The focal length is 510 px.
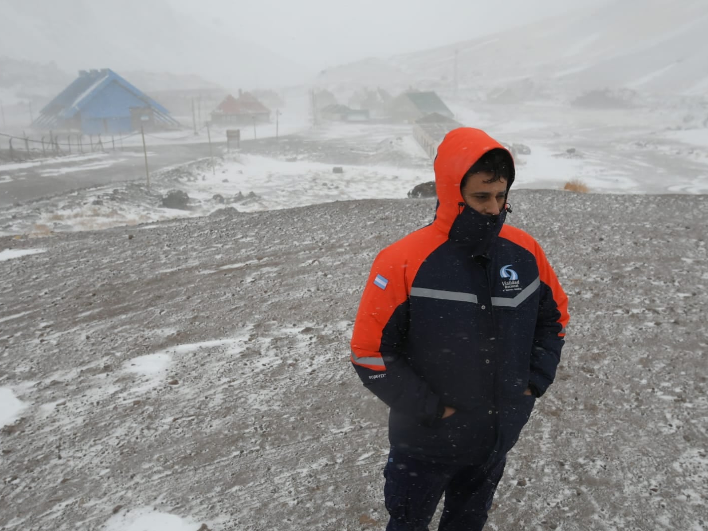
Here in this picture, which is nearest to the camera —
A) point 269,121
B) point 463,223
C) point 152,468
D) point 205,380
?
point 463,223

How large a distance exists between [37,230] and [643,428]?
14609mm

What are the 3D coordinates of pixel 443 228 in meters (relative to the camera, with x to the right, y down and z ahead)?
(0.34, -0.14, 1.91)

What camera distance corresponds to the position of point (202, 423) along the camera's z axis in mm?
3768

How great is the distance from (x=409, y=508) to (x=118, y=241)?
762 centimetres

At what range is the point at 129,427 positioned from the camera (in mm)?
3766

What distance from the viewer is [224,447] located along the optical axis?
3.50 metres

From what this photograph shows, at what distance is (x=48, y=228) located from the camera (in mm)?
13573

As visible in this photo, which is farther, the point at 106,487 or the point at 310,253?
the point at 310,253

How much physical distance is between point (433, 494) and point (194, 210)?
17752mm

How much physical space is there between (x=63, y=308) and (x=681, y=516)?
6.09 meters

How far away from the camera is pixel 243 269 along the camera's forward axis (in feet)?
22.7

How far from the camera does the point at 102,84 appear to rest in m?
52.9

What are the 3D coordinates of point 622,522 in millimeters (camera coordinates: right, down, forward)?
(1453, 1392, 2752)

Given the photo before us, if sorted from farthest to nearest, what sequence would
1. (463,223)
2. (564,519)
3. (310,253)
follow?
(310,253), (564,519), (463,223)

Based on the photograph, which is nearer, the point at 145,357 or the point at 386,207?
the point at 145,357

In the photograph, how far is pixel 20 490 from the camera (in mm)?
3204

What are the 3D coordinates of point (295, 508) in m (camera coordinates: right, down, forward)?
(-0.34, 1.39, 2.94)

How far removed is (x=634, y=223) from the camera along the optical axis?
8.29m

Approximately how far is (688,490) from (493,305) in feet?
7.01

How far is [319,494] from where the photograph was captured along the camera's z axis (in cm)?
304

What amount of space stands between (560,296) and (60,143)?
171 ft

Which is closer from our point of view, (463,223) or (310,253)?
(463,223)
